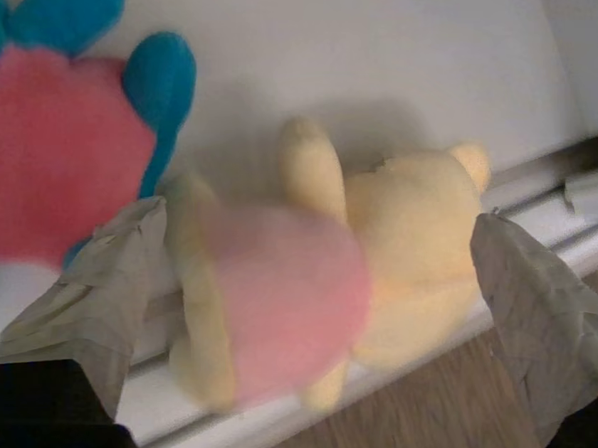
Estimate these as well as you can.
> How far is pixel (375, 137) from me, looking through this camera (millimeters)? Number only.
291
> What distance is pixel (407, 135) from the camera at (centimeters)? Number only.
30
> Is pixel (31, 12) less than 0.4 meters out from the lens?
Yep.
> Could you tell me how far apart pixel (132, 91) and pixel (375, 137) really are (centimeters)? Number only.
16
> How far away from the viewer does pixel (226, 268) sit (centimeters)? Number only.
17
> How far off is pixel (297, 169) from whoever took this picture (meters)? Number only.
0.21
